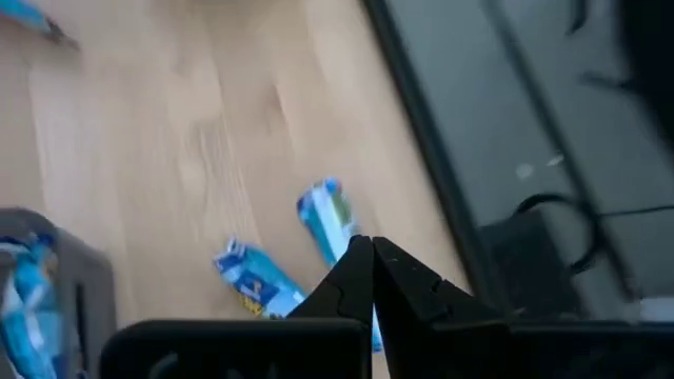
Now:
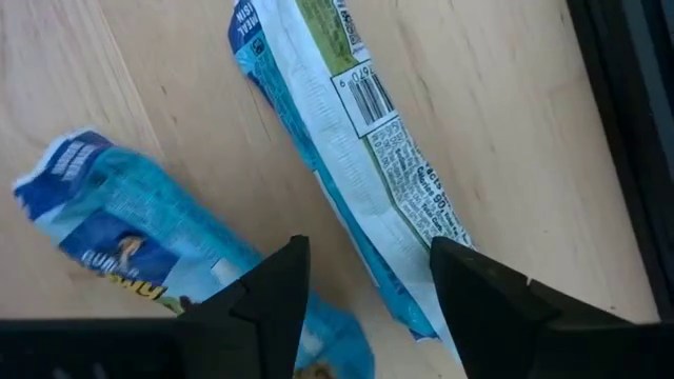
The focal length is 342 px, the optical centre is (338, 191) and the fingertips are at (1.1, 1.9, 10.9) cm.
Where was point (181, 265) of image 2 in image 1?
[279, 294]
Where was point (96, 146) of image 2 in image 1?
[244, 244]
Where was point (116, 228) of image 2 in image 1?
[253, 277]
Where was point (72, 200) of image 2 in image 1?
[239, 265]
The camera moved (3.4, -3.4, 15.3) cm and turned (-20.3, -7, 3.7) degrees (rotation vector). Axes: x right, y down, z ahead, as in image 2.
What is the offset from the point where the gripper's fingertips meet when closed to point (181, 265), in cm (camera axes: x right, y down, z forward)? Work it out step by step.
Match in image 1: (279, 294)
Lens distortion: small
Without the rotation = (279, 294) rotated by (20.3, 7, -3.7) degrees = (326, 171)
Parallax in x = 326 − 181 = 145 px
Pixels from centre = 326 − 338 = -12 px
Depth = (focal length × move right − pixels from centre × move ahead) ÷ parallax = (342 × 3.4 − (-12) × 15.3) ÷ 145 = (1162.8 − (-183.6)) ÷ 145 = 1346.4 ÷ 145 = 9.3 cm
Right of the camera = (x − centre x) × depth ÷ focal length = (181 − 338) × 9.3 ÷ 342 = -4.3 cm
Down from the camera = (y − centre y) × depth ÷ focal length = (265 − 191) × 9.3 ÷ 342 = 2.0 cm
From the fingertips = (right, down, depth) − fingertips = (-4.3, 2.0, 9.3) − (1.1, 1.9, 10.9) = (-5.4, 0.1, -1.6) cm
Between the fingers? no
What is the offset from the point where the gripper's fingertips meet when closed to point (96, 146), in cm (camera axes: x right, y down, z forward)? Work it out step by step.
Match in image 1: (244, 244)
Lens distortion: small
Without the rotation = (244, 244) rotated by (20.3, 7, -3.7) degrees = (287, 126)
Parallax in x = 287 − 96 = 191 px
Pixels from centre = 287 − 338 = -51 px
Depth = (focal length × move right − pixels from centre × move ahead) ÷ parallax = (342 × 3.4 − (-51) × 15.3) ÷ 191 = (1162.8 − (-780.3)) ÷ 191 = 1943.1 ÷ 191 = 10.2 cm
Right of the camera = (x − centre x) × depth ÷ focal length = (96 − 338) × 10.2 ÷ 342 = -7.2 cm
Down from the camera = (y − centre y) × depth ÷ focal length = (146 − 191) × 10.2 ÷ 342 = -1.3 cm
From the fingertips = (right, down, depth) − fingertips = (-7.2, -1.3, 10.2) − (1.1, 1.9, 10.9) = (-8.3, -3.2, -0.7) cm
Between the fingers? no
